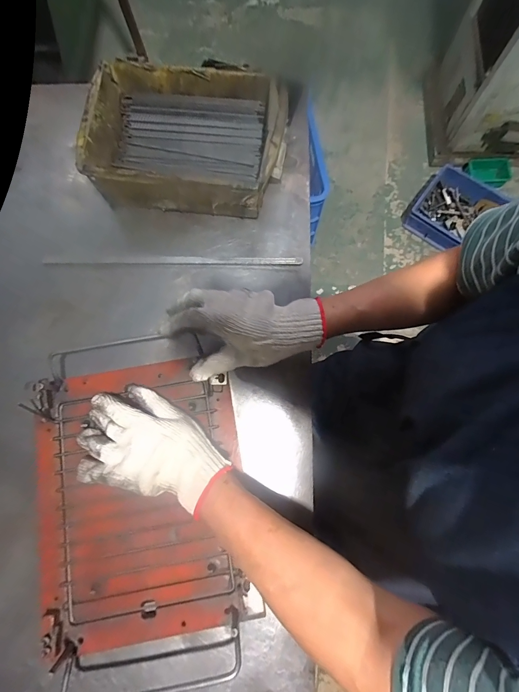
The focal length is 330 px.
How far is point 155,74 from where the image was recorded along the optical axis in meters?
0.45

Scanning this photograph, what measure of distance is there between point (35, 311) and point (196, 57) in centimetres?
151.3

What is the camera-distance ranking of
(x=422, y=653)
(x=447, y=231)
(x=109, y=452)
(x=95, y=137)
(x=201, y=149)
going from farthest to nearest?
(x=447, y=231) > (x=201, y=149) > (x=95, y=137) > (x=109, y=452) > (x=422, y=653)

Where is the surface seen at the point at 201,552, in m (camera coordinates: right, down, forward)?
(-0.066, 0.237, 0.377)

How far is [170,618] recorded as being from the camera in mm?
364

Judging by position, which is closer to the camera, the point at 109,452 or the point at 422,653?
the point at 422,653

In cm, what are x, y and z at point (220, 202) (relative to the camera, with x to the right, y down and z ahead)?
(-5.3, -19.5, 44.5)

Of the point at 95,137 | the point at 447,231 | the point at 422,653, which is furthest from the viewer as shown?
the point at 447,231

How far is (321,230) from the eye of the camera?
1.26m

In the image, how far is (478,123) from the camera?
1079mm

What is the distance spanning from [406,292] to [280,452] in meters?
0.24

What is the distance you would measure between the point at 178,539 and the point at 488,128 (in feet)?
4.79

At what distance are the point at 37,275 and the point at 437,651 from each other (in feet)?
1.88

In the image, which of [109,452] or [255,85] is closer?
[109,452]

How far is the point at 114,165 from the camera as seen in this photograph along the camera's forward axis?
47.4 cm

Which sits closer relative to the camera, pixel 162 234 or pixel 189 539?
pixel 189 539

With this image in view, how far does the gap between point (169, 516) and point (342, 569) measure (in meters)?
0.20

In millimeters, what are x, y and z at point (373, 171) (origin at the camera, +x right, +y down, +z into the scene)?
(471, -724, 1359)

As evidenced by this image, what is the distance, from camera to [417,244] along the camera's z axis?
120.7cm

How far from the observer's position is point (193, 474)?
0.34 m

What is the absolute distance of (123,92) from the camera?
476 mm

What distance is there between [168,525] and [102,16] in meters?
2.12

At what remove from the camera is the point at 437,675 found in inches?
7.81
